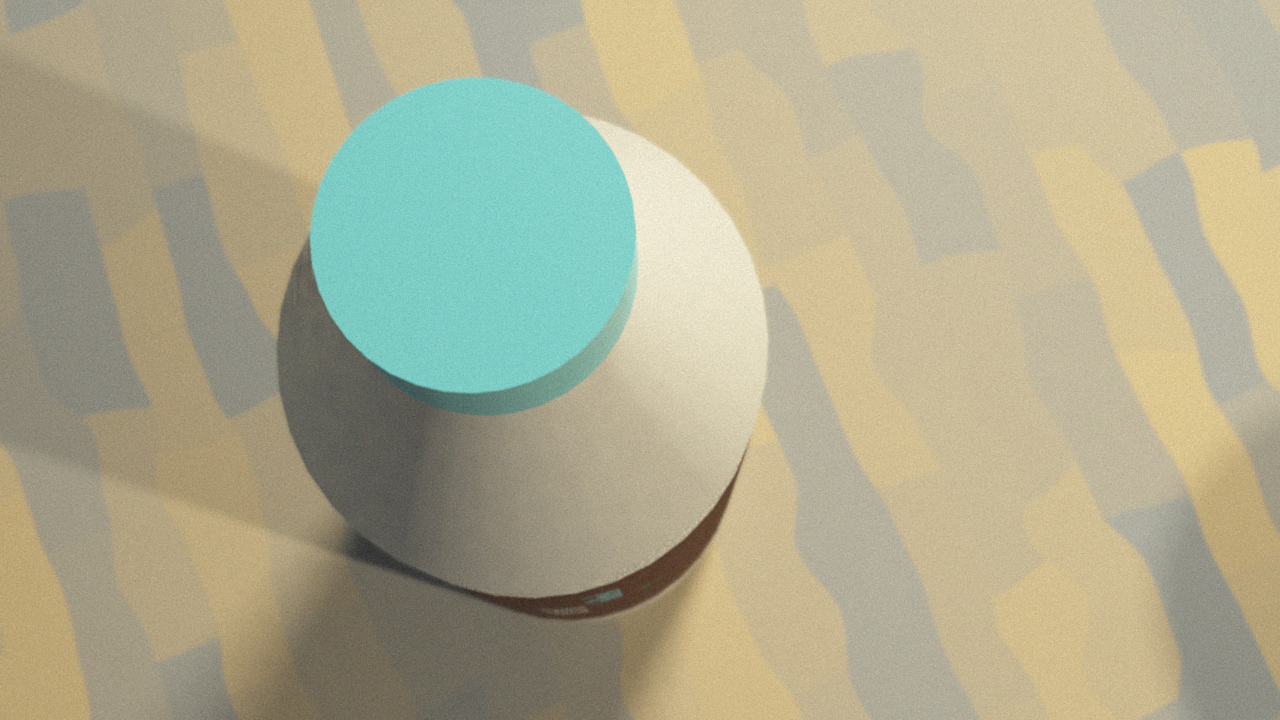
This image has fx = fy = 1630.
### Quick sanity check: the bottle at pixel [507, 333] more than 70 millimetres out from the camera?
Yes

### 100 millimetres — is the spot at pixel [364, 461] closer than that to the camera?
No

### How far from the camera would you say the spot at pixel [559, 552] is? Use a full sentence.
By my estimate, the spot at pixel [559, 552] is 188 millimetres from the camera.

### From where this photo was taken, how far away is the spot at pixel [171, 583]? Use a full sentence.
The spot at pixel [171, 583] is at a depth of 310 millimetres.

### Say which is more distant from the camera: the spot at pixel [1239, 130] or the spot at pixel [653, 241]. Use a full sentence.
Of the pair the spot at pixel [1239, 130] and the spot at pixel [653, 241], the one farther out is the spot at pixel [1239, 130].

